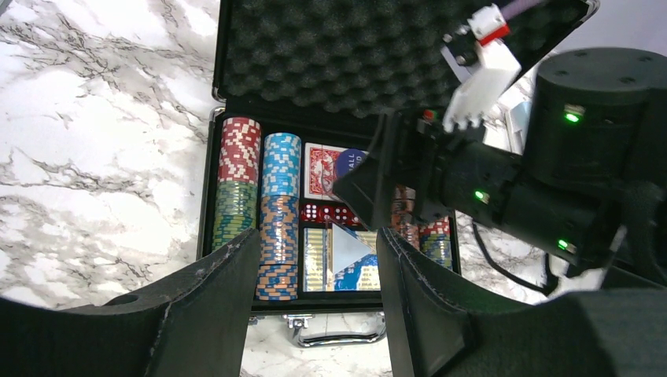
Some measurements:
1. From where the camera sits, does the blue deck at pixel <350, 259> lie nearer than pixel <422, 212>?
nope
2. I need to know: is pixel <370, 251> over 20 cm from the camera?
yep
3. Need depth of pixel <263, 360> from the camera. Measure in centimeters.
33.7 cm
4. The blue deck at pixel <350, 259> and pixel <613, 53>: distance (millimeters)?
267 mm
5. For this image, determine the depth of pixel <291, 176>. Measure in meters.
0.347 m
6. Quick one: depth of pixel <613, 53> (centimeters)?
17.6 cm
